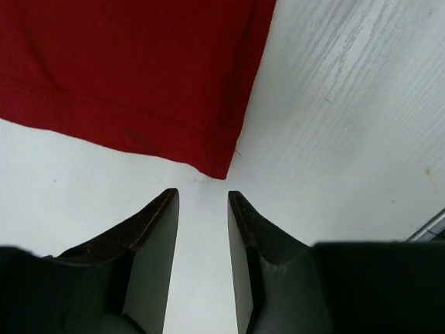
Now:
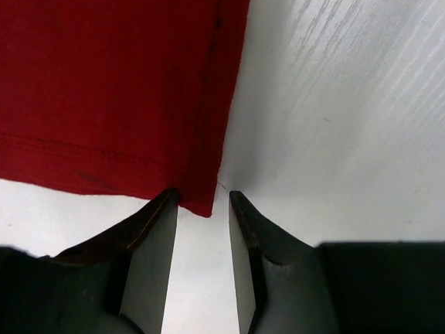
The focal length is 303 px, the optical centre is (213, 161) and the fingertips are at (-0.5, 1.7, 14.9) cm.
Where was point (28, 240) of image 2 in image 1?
[67, 197]
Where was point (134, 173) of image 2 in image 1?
[171, 135]
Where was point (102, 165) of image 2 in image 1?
[147, 125]
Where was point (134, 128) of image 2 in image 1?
[177, 95]
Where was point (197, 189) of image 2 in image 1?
[218, 152]
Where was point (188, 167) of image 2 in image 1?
[214, 132]
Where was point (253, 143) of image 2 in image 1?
[267, 115]
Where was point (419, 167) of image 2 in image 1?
[399, 148]
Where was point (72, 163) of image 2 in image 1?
[123, 122]
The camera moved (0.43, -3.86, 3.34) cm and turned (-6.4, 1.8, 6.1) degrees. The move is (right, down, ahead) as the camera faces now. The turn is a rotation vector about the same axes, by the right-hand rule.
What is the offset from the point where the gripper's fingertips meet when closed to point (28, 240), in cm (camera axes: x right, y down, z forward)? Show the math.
Match in image 1: (67, 197)
Lens distortion: small
With the camera's turn undone = (67, 197) rotated by (6.4, -1.8, -6.1) degrees = (60, 179)
Parallax in y = 179 − 240 = -61 px
Pixels from centre = 179 − 161 = 18 px
Depth = (focal length × move down − pixels from centre × move ahead) / parallax = (303 × (-3.86) − 18 × 3.34) / (-61) = (-1169.58 − 60.12) / (-61) = -1229.7 / (-61) = 20.2 cm
Right of the camera ≈ -12.5 cm
Down from the camera ≈ 5.3 cm
Offset = (right, down, depth) − fingertips = (-12.5, 5.3, 20.2) − (-0.5, 1.7, 14.9) = (-12.0, 3.6, 5.3) cm
Is that point where the fingertips would close? no
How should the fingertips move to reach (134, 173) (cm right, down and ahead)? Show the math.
Match in image 1: (171, 135)
Lens distortion: small
With the camera's turn undone = (171, 135) rotated by (6.4, -1.8, -6.1) degrees = (156, 106)
Parallax in y = 106 − 173 = -67 px
Pixels from centre = 106 − 161 = -55 px
Depth = (focal length × move down − pixels from centre × move ahead) / parallax = (303 × (-3.86) − (-55) × 3.34) / (-67) = (-1169.58 − (-183.7)) / (-67) = -985.88 / (-67) = 14.7 cm
Right of the camera = (x − centre x) × depth / focal length = (134 − 213) × 14.7 / 303 = -3.8 cm
Down from the camera = (y − centre y) × depth / focal length = (173 − 161) × 14.7 / 303 = 0.6 cm
Offset = (right, down, depth) − fingertips = (-3.8, 0.6, 14.7) − (-0.5, 1.7, 14.9) = (-3.3, -1.1, -0.2) cm
Is that point where the fingertips would close? maybe
